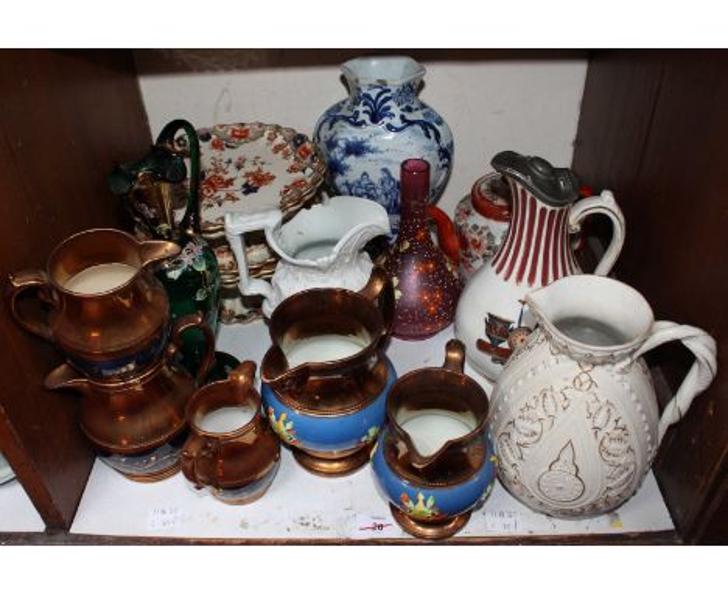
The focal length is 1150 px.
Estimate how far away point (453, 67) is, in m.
1.302
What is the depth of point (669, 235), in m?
1.071
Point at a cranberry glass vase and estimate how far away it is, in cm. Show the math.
Pixel: (420, 263)
Opposite edges: (411, 159), (425, 338)
Apparent size = √((425 - 411)² + (338 - 159)²) = 180 px
True size ≈ 18.7 cm
Depth = focal length × true size / apparent size = 1150 × 18.7 / 180 = 119.5 cm
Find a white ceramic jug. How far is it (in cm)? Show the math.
Pixel: (588, 397)
Opposite edges: (545, 512), (632, 288)
Apparent size = √((632 - 545)² + (512 - 288)²) = 240 px
True size ≈ 20.7 cm
Depth = focal length × true size / apparent size = 1150 × 20.7 / 240 = 99.2 cm
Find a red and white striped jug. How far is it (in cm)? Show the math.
Pixel: (528, 257)
Opposite edges: (472, 366), (570, 170)
Apparent size = √((570 - 472)² + (366 - 170)²) = 219 px
True size ≈ 20.7 cm
Depth = focal length × true size / apparent size = 1150 × 20.7 / 219 = 108.7 cm
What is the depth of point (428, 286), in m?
1.203
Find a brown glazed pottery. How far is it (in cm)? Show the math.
Pixel: (330, 373)
Opposite edges: (316, 473), (341, 290)
Apparent size = √((341 - 316)² + (473 - 290)²) = 185 px
True size ≈ 16.9 cm
Depth = focal length × true size / apparent size = 1150 × 16.9 / 185 = 105.1 cm
